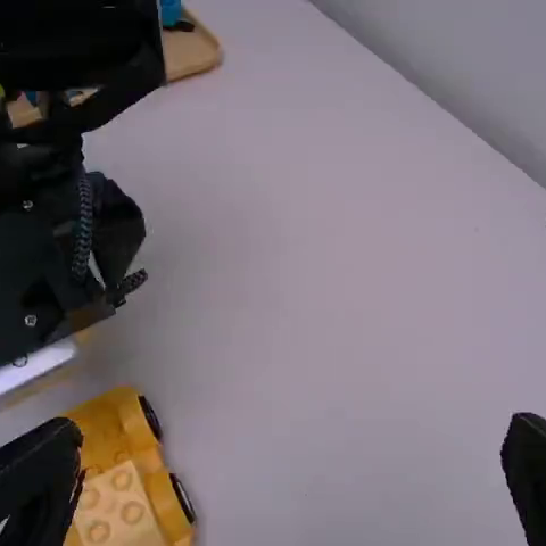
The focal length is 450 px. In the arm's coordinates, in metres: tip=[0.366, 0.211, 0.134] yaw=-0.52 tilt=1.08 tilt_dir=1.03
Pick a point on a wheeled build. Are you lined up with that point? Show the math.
Wheeled build: at (121, 501)
Spot straight below the gripper: (282, 534)
Offset right in the picture ≈ -0.076 m
Offset up in the picture ≈ 0.010 m
Picture right, in the arm's axes = (cos(yaw), sin(yaw)) = (cos(-0.52), sin(-0.52)) = (0.868, -0.497)
Picture up, in the arm's axes = (-sin(yaw), cos(yaw)) = (0.497, 0.868)
Move = offset right · picture right + offset up · picture up = -0.076 · (0.868, -0.497) + 0.010 · (0.497, 0.868) = (-0.061, 0.046) m
Target = tip + move = (0.366, 0.211) + (-0.061, 0.046) = (0.305, 0.257) m
Length of the move = √((-0.061)² + 0.046²) = 0.076 m
Lined up (within 0.02 m)? 0.076 ≥ 0.02, so no
